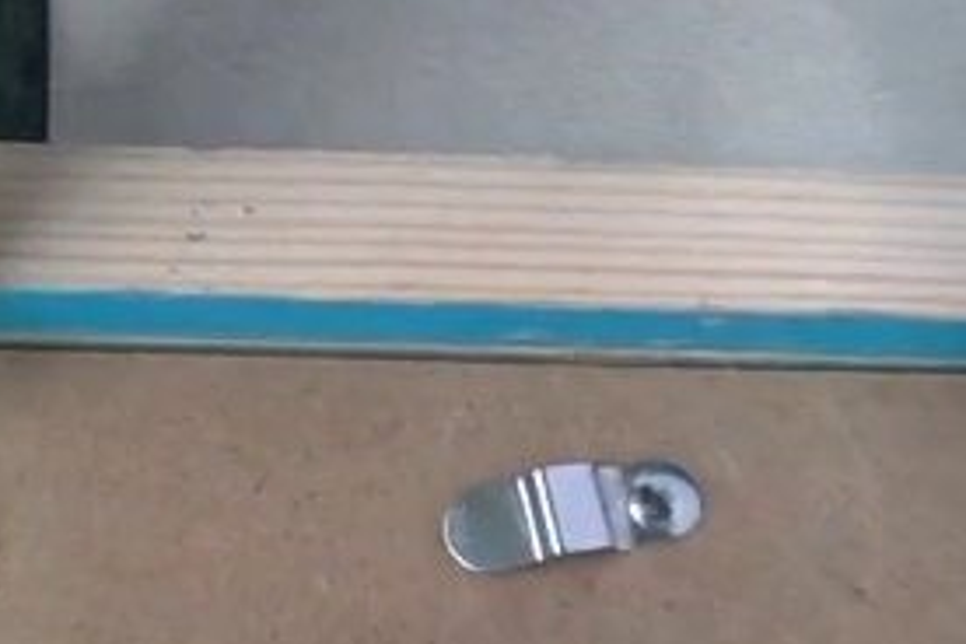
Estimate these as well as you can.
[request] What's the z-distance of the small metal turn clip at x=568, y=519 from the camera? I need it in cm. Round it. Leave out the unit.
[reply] 12
